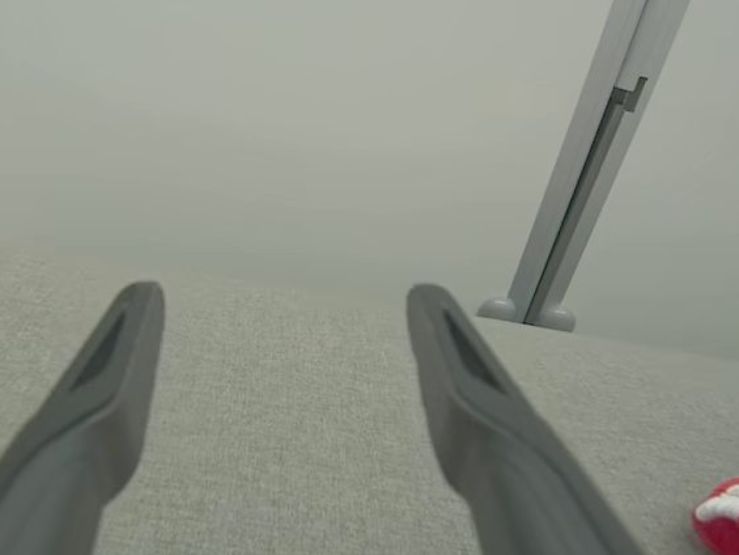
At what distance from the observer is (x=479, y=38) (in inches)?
24.32

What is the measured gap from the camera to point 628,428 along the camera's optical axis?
351 mm

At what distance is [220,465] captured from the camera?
26.3cm

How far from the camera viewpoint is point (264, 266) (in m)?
0.720

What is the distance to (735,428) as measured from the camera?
0.375 metres

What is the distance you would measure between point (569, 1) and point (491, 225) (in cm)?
23.1

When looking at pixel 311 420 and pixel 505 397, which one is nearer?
pixel 505 397

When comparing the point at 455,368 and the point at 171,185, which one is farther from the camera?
the point at 171,185

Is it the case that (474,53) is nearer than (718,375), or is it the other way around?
(718,375)

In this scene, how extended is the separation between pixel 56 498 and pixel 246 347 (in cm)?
28.4

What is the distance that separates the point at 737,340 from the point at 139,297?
2.736 feet

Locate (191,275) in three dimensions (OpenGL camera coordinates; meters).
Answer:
(-0.118, 0.001, -0.414)

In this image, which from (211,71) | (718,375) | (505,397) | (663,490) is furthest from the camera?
(211,71)

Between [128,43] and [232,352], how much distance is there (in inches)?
16.36

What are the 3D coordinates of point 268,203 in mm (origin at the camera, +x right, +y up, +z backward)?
(-110, 81, -688)

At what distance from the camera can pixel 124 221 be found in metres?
0.694

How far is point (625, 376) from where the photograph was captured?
410 mm

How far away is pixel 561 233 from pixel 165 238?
1.449 ft

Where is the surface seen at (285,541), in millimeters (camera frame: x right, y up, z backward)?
(-31, -97, -237)

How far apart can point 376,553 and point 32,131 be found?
0.599 metres

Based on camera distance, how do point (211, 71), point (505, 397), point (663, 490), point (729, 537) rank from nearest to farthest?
point (505, 397) → point (729, 537) → point (663, 490) → point (211, 71)

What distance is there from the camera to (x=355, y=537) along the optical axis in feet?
0.806

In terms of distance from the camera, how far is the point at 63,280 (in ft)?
1.241
